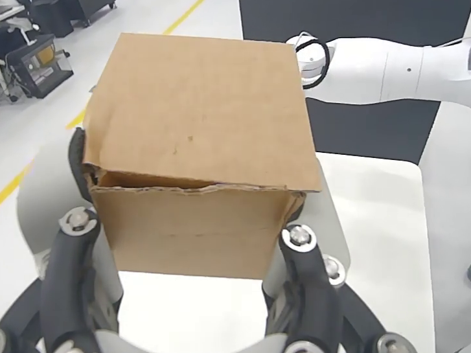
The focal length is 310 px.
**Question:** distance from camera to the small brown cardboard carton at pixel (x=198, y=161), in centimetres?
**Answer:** 10.0 centimetres.

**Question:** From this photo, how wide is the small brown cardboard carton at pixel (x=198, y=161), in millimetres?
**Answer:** 75 millimetres.

